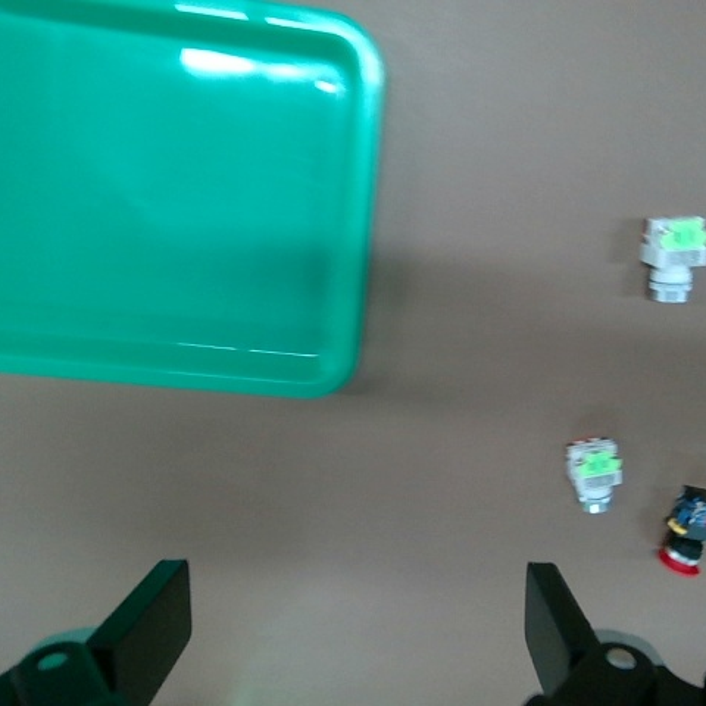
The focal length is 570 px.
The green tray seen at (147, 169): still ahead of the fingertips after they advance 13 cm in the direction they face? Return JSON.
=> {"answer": true}
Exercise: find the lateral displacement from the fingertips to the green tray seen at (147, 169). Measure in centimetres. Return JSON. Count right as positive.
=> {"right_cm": -16.7}
